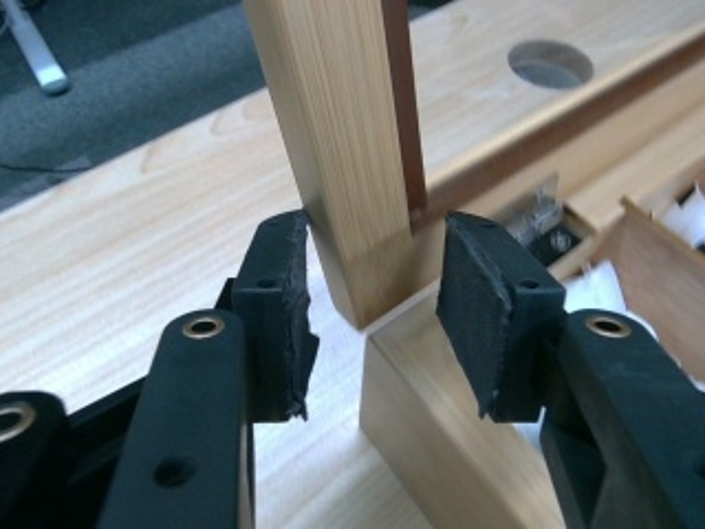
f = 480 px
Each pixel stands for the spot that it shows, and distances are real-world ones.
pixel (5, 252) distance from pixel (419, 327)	0.198m.
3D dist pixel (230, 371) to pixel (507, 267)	0.046m.
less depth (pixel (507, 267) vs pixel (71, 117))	Pixel (507, 267).
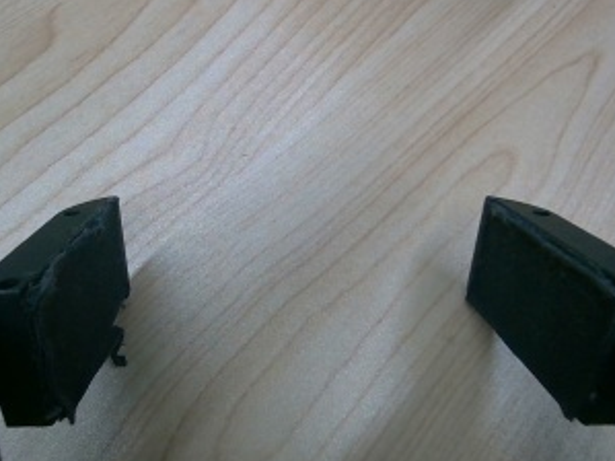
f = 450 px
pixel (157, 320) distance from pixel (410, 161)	0.074m.
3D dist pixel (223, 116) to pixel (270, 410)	0.076m.
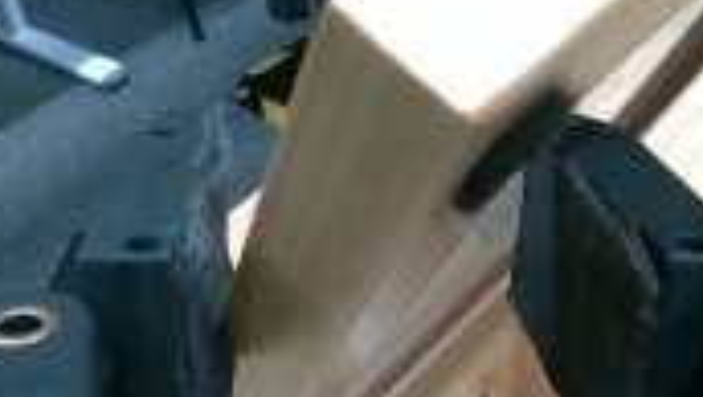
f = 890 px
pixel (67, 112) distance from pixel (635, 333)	1.838m.
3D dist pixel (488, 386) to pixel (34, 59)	1.889m.
